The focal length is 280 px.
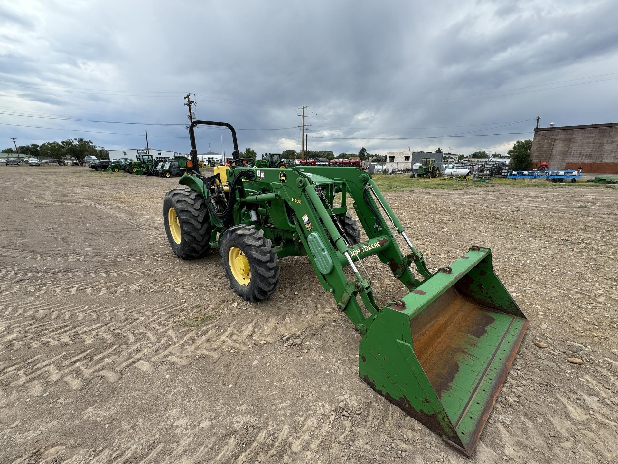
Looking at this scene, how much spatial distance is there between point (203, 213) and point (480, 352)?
413cm

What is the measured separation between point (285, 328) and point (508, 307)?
2.43 metres

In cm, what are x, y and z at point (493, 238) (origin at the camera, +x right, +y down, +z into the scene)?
(411, 14, 627)

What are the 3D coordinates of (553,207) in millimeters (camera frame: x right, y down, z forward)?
(8795, -897, 10156)

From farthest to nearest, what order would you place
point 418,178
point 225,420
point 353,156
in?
point 353,156 > point 418,178 > point 225,420

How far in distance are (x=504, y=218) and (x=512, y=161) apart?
3360cm

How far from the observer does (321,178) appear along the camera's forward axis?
3.79 m

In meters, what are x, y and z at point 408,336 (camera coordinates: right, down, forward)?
(0.69, 0.72, 1.94)

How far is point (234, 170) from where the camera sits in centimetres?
413

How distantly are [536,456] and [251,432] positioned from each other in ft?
6.10

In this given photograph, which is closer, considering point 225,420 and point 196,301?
point 225,420

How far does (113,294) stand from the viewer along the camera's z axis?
150 inches

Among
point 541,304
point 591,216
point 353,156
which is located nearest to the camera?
point 541,304

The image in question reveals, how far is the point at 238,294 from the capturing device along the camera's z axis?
3670 millimetres

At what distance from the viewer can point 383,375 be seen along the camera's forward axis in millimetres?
2143

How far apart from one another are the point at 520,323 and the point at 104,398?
3872mm

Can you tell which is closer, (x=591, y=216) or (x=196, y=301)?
(x=196, y=301)

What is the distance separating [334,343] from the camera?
2.89 metres

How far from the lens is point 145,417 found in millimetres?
2080

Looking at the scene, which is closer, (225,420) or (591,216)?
(225,420)

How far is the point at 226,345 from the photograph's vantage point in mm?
2861

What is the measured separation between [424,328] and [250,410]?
5.32ft

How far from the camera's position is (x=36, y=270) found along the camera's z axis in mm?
4504
